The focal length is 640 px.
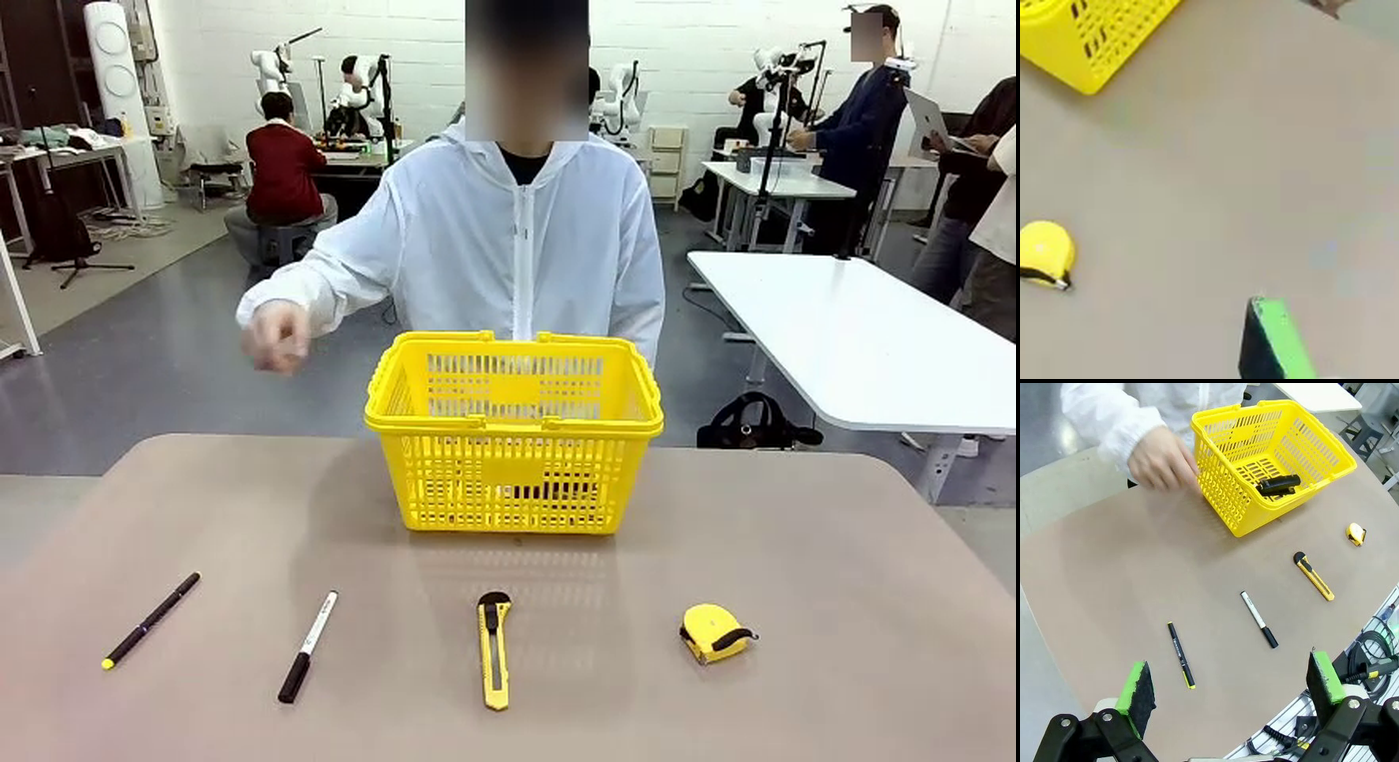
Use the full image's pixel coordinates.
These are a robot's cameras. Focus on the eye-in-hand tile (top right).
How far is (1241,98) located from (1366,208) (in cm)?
16.9

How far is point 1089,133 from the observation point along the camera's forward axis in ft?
2.15

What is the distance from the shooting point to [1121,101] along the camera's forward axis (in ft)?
2.19

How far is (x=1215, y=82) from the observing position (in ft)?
2.17

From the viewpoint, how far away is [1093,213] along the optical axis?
24.33 inches

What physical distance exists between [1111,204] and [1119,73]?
0.15m

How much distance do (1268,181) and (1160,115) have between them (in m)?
0.13

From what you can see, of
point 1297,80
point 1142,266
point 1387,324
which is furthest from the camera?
point 1297,80

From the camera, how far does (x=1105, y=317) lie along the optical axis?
573mm

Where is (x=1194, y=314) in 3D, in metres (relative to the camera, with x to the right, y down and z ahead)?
(-0.011, 0.110, 0.565)

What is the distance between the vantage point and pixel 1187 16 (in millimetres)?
704

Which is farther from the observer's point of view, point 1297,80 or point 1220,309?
point 1297,80

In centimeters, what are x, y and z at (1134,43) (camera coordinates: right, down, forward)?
(-7.8, -15.4, 66.4)

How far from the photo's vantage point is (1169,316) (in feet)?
1.86

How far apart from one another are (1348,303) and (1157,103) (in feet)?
0.92

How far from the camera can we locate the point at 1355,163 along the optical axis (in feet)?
1.99

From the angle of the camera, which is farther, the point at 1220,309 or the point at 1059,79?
the point at 1059,79
